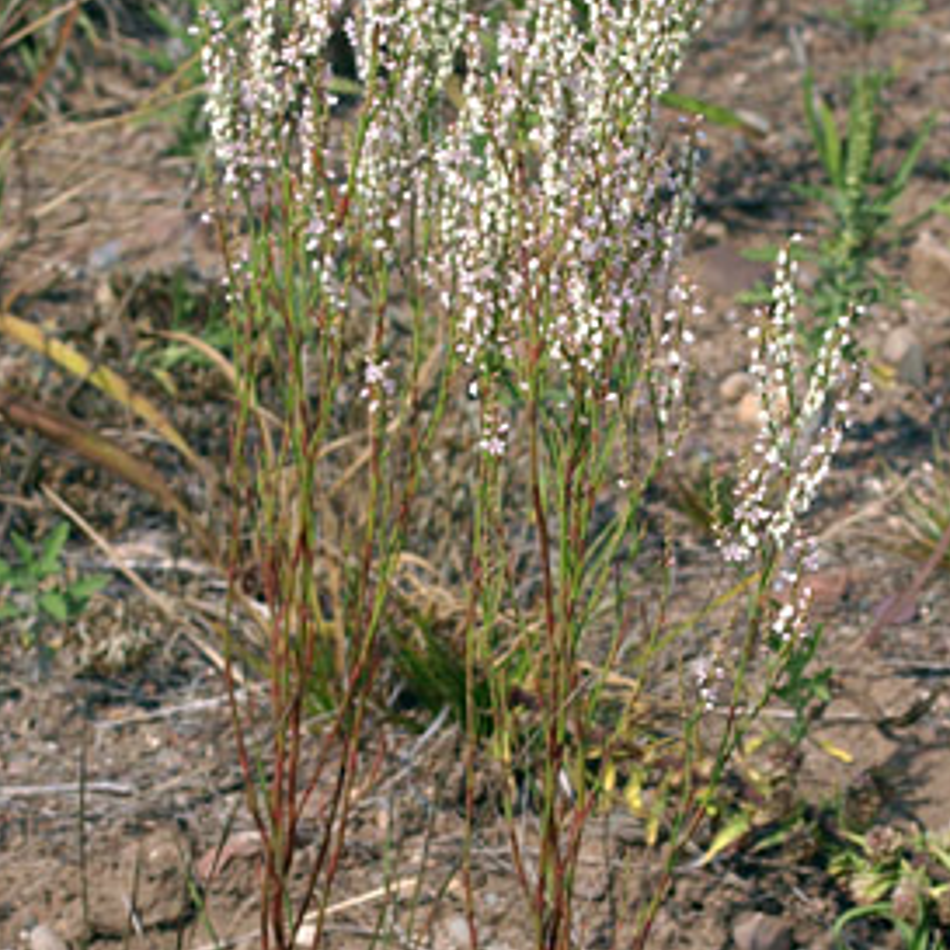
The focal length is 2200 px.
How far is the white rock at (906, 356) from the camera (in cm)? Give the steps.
Edges: (906, 324), (906, 385)
Physical size ~ 11.3 cm
Size in pixels = 385 - 324 = 61 px
Depth = focal length * physical size / size in pixels = 2200 * 11.3 / 61 = 407.5 cm
